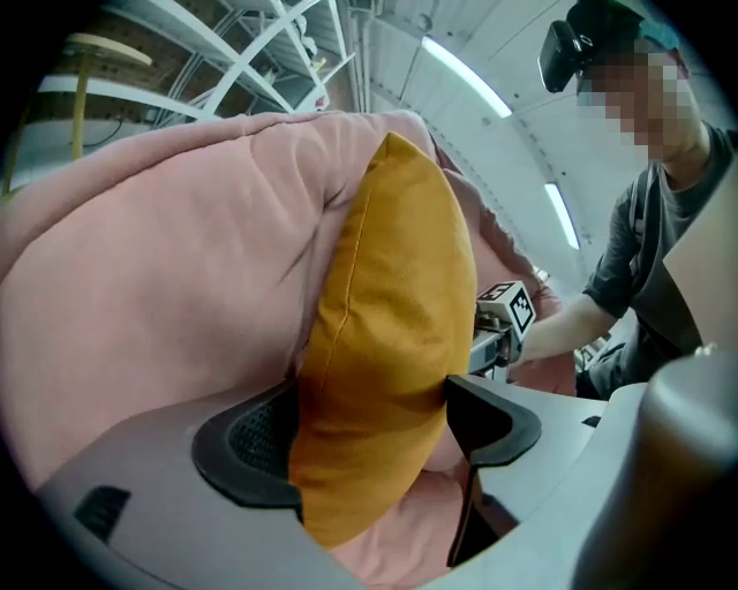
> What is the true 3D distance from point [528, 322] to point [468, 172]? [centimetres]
438.2
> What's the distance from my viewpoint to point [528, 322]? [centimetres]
20.7
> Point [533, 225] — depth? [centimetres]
283.0
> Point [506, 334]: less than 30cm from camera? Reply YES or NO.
YES
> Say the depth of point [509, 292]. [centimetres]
21.2
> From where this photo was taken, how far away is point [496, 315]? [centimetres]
21.7
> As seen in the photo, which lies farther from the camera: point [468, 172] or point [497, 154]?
point [468, 172]
